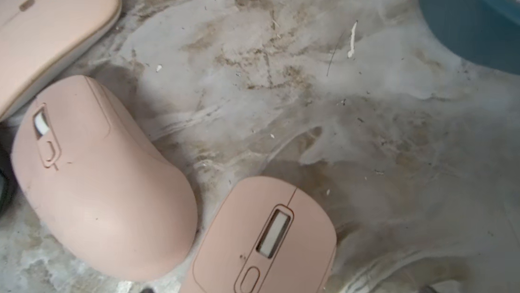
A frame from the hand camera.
1. Would the pale pink oval plastic mouse at (108,194) have to move rightward in the picture to reach its centre?
yes
2. If the image were flipped top to bottom before planning, on which side, left or right, would the pale pink oval plastic mouse at (108,194) appear?
left
